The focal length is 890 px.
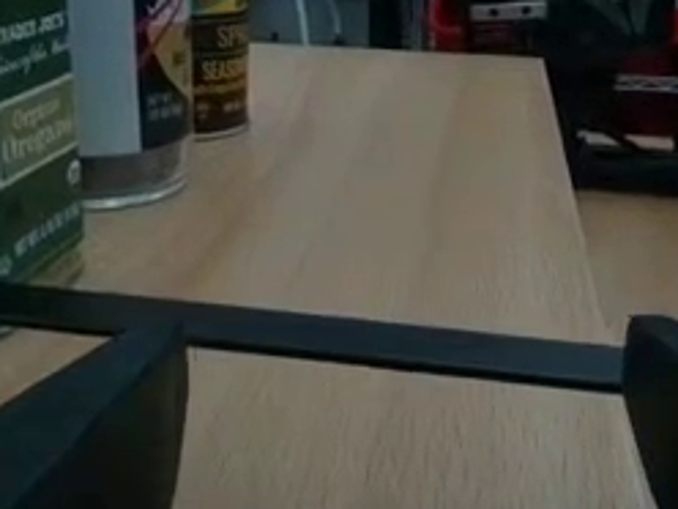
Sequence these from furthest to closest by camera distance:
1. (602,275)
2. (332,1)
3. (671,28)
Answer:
1. (332,1)
2. (602,275)
3. (671,28)

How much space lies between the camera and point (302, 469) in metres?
0.14

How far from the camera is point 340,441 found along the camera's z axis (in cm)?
15.2

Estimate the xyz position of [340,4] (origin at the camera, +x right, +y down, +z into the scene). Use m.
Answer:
(0.007, -1.503, 5.237)

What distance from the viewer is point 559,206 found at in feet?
0.87

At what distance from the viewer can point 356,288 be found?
209mm

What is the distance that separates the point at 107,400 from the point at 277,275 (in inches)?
5.31

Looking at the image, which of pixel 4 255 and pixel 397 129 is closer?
pixel 4 255

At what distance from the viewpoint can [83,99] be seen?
9.54 inches

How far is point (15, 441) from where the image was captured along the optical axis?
7.3 centimetres

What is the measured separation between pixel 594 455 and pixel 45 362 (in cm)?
10.4

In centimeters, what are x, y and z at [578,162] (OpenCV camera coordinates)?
(20.1, -7.8, 74.2)

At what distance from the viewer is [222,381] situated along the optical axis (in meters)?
0.17

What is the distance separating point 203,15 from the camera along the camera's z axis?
0.31 meters

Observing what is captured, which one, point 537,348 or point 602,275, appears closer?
point 537,348

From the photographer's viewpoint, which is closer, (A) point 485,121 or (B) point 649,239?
(A) point 485,121

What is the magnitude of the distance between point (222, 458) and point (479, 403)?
0.05 m

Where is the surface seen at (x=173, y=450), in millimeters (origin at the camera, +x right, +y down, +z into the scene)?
(-18, 22, 99)

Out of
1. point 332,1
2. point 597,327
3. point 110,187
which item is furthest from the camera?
point 332,1

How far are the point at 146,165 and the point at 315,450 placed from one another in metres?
0.14

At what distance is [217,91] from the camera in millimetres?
322

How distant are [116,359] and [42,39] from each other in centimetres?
11.7
